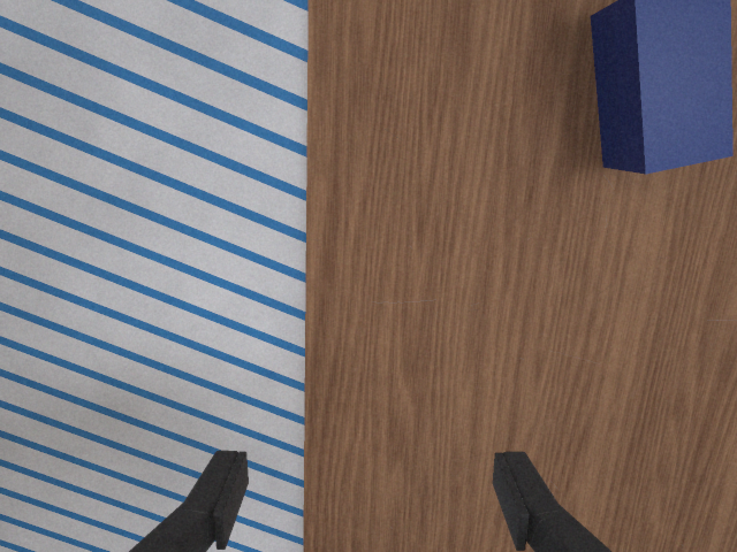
> Is the block less than 400 millimetres away from the gripper tips or not?
Yes.
> From the tips of the fingers, how far forward along the approach axis is the spot at (568,115)? Tell me briefly.
Around 103 millimetres forward.
> do i go right to grab the spot at (107,317)?
No.
> Which way to the spot at (568,115) from the tool tip, left or right? Tell me briefly.
The spot at (568,115)? right.
> How much reach is still needed along the approach axis to get level with the spot at (107,317)? Tell me briefly.
114 millimetres forward.
